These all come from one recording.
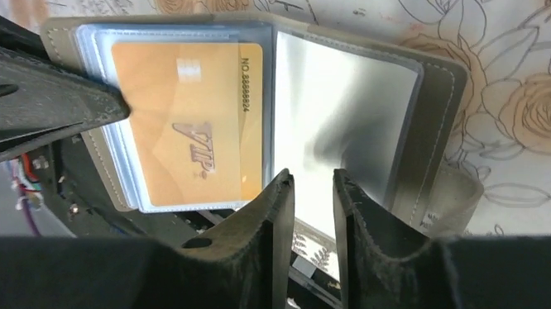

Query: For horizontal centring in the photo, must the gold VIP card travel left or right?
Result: right
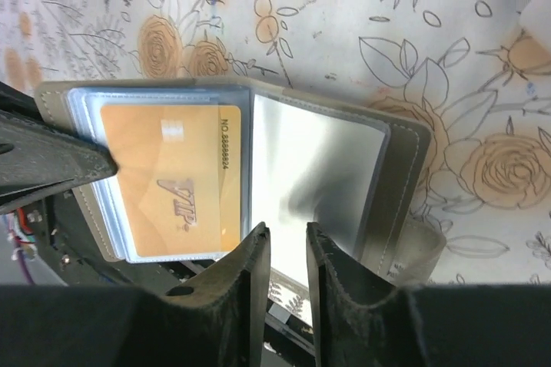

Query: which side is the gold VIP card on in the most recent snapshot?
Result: left
